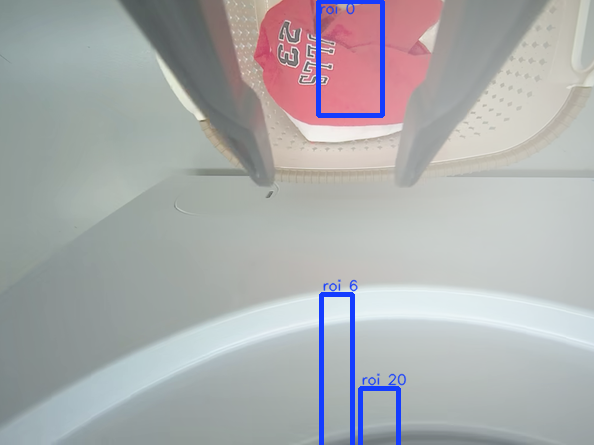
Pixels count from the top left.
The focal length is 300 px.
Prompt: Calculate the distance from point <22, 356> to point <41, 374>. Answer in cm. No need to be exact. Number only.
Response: 2

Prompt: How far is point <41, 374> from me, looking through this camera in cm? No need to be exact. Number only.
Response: 17

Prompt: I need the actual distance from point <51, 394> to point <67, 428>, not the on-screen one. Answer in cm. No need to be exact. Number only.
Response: 2

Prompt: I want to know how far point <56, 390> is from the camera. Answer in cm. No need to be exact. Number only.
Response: 16

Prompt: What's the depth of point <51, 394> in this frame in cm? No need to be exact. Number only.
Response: 16

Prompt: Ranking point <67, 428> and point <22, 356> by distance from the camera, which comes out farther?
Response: point <22, 356>

